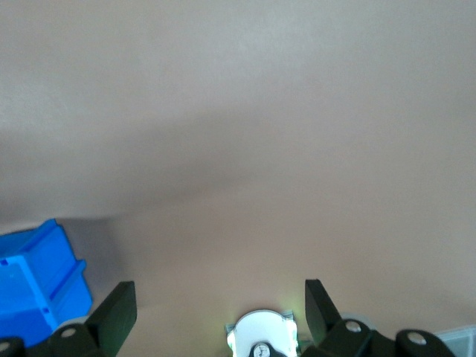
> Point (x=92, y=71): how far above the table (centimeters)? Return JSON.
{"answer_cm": 0.0}
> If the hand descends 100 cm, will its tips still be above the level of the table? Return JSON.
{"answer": false}
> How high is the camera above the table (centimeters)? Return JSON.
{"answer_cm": 59.2}
